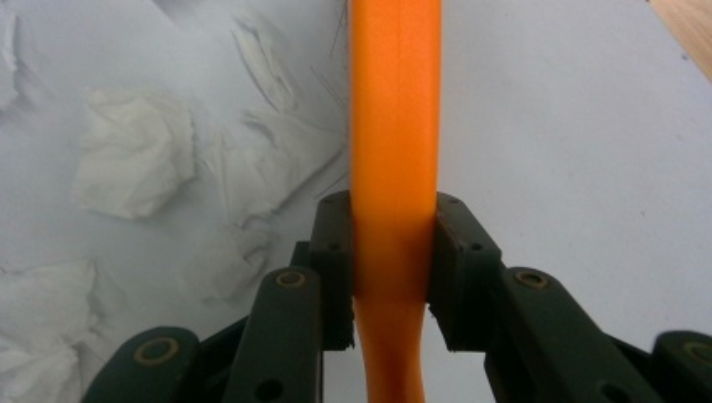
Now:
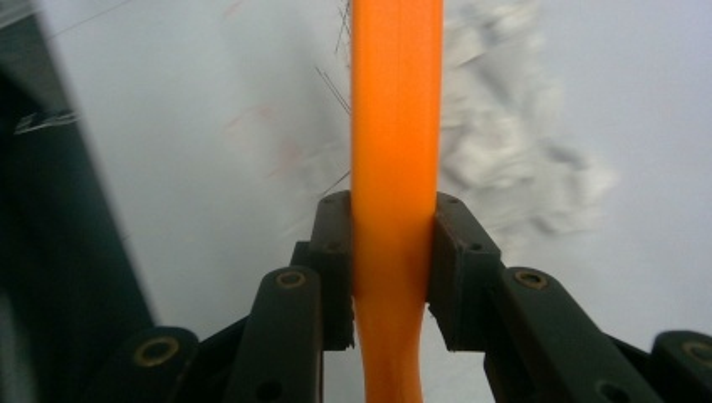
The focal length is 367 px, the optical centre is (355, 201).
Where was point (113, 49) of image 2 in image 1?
out of view
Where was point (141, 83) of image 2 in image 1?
out of view
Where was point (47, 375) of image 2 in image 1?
out of view
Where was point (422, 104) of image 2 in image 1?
moved
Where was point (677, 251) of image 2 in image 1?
hidden
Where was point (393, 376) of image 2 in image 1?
moved
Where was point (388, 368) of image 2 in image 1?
moved
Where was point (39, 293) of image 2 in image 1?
out of view
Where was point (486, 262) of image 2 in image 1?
on the gripper
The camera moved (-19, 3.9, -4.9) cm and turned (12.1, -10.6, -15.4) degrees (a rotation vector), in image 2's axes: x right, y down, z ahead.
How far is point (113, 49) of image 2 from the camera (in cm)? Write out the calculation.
Match in image 1: out of view, so can't triangulate
Depth by eye ≈ 23.6 cm
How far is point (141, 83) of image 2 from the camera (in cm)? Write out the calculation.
Match in image 1: out of view, so can't triangulate
Depth by eye ≈ 23.1 cm
